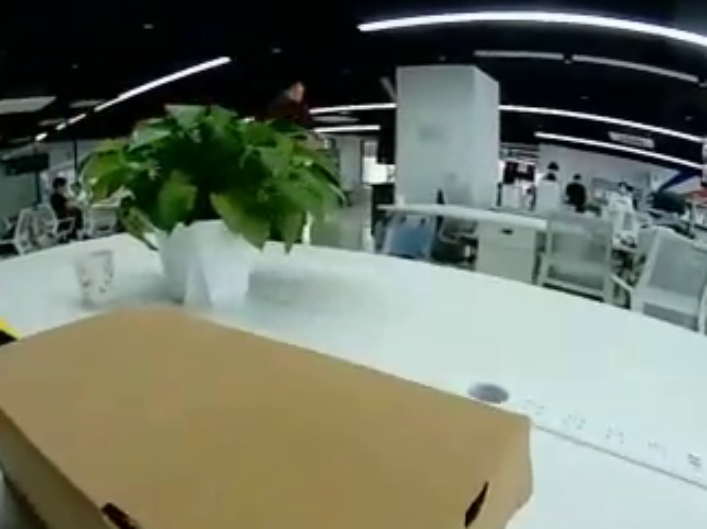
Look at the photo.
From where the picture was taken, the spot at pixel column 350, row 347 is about fifty-two centimetres away.
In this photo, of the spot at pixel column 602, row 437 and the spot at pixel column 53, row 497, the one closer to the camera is the spot at pixel column 53, row 497.
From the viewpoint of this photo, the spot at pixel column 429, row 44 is five hundred three centimetres away.
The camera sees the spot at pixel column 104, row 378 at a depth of nineteen centimetres.
